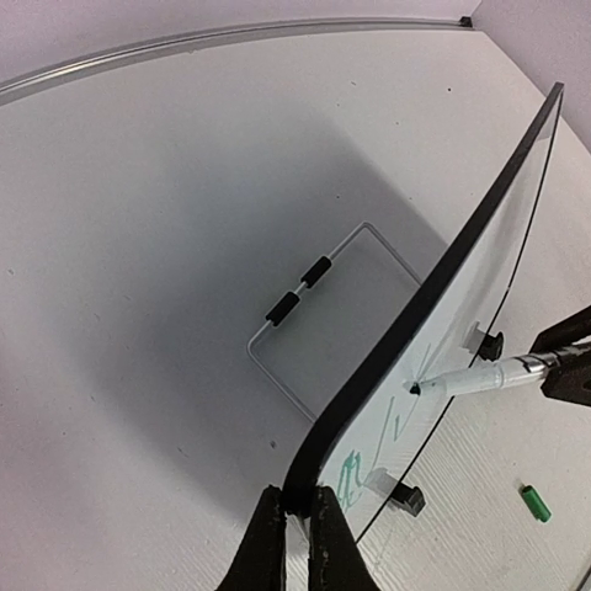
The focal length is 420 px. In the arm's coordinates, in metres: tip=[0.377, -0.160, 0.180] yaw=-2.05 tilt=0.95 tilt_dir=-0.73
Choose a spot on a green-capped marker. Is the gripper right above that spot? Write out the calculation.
Green-capped marker: pixel (530, 495)
Going straight down, the gripper lands at: (212, 486)
Gap right in the picture: about 0.278 m
Gap up in the picture: about -0.025 m
Picture right, in the arm's axes = (cos(yaw), sin(yaw)) = (cos(-2.05), sin(-2.05)) = (-0.461, -0.887)
Picture up, in the arm's axes = (-sin(yaw), cos(yaw)) = (0.887, -0.461)
Move = gap right * picture right + gap up * picture up = 0.278 * (-0.461, -0.887) + (-0.025) * (0.887, -0.461) = (-0.150, -0.235) m
Target = tip + move = (0.377, -0.160) + (-0.150, -0.235) = (0.227, -0.395) m
Distance to move = sqrt((-0.150)^2 + (-0.235)^2) = 0.279 m
Lined up (within 0.02 m)? 0.279 >= 0.02, so no
